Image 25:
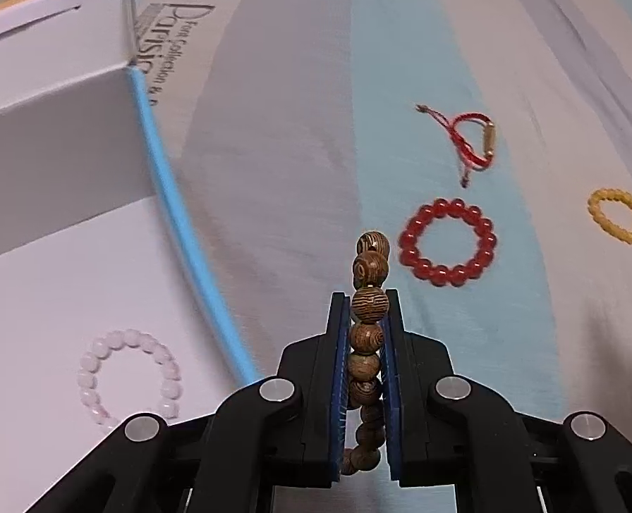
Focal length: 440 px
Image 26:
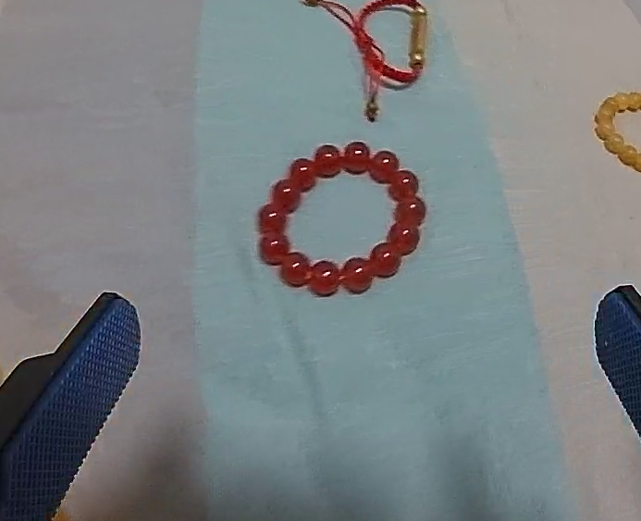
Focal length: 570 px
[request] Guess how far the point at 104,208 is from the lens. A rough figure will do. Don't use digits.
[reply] Twenty-six centimetres
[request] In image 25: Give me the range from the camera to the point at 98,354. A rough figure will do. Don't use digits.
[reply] Twenty-six centimetres
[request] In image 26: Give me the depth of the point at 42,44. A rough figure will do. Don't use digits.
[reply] Thirty centimetres
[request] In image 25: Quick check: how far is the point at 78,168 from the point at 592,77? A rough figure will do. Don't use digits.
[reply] Sixty centimetres
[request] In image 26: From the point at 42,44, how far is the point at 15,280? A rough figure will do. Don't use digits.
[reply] Sixteen centimetres
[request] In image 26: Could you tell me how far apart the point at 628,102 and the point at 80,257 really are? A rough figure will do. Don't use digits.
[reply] Thirty centimetres
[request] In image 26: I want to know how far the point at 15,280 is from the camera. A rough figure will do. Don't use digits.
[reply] Twenty-four centimetres
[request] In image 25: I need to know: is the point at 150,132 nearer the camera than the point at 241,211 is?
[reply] Yes
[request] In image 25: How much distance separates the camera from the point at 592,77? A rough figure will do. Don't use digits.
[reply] Forty-six centimetres
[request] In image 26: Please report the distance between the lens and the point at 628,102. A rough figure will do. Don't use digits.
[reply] Twenty-nine centimetres
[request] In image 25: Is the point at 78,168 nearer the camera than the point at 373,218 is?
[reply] Yes
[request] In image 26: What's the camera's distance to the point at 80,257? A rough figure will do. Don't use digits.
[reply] Twenty-four centimetres
